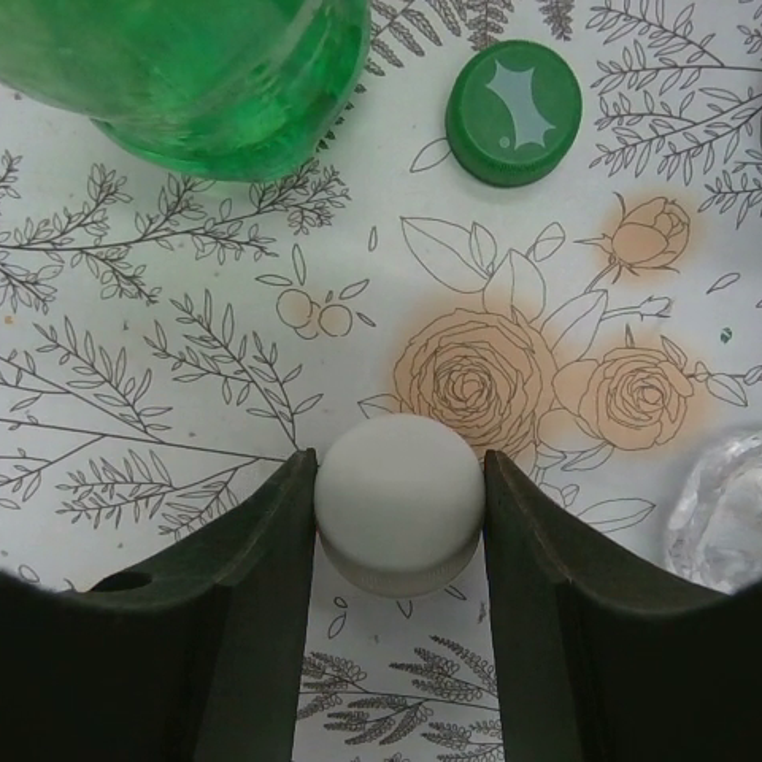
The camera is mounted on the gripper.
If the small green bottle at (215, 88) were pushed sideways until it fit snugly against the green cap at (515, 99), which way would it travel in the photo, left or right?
right
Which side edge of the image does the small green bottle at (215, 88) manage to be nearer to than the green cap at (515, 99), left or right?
left
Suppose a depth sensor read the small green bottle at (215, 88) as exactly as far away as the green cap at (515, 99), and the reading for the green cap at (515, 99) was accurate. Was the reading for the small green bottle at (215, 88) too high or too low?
too high
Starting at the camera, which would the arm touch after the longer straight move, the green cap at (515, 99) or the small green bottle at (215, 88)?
the green cap
